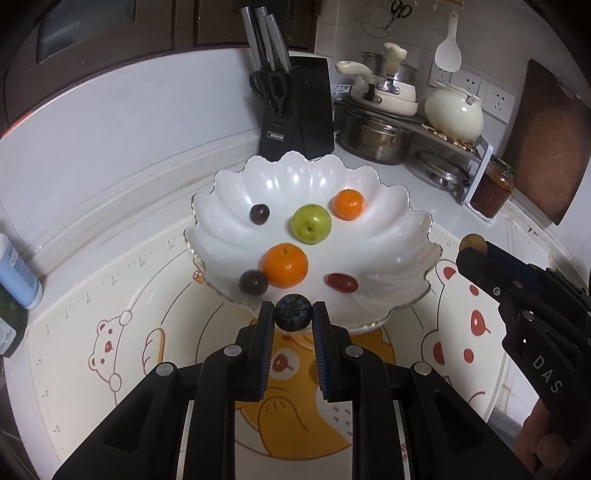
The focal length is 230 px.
**Check whether the width of the green apple seen at column 310, row 220 is under 20 millimetres. Answer yes or no.**
no

**Give an estimate of the distance between the dark blueberry seen at column 292, row 314 and the green apple seen at column 310, row 220.**
159 millimetres

**Which is nearer in depth, the green apple seen at column 310, row 220 or the black knife block seen at column 304, row 130?**
the green apple

